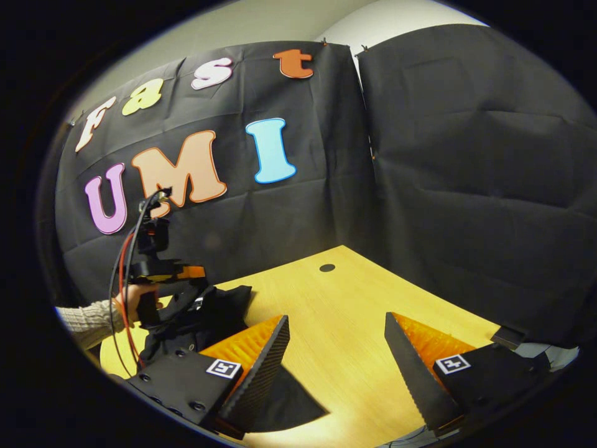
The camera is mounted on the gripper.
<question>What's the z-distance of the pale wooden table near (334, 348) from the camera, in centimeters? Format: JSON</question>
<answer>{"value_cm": 29.3}</answer>
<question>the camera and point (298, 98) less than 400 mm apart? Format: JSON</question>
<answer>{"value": false}</answer>
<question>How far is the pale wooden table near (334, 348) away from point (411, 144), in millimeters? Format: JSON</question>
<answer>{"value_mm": 862}</answer>
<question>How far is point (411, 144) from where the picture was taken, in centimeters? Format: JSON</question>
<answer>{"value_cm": 70.8}</answer>
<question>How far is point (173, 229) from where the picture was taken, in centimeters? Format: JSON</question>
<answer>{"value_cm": 66.2}</answer>
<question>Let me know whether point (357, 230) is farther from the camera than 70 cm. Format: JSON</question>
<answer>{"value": true}</answer>
